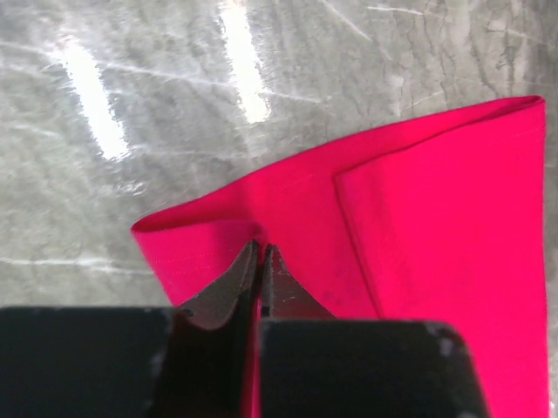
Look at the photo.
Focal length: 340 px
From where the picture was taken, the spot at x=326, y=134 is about 186 mm away.
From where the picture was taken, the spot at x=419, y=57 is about 183 mm away.
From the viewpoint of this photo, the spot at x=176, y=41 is 159 mm away.
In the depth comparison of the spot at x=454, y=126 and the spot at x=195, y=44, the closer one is the spot at x=195, y=44.
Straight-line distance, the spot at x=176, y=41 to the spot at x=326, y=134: 88 mm.
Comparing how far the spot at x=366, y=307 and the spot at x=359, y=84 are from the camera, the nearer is the spot at x=359, y=84.
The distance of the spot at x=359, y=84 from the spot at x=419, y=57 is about 37 mm.
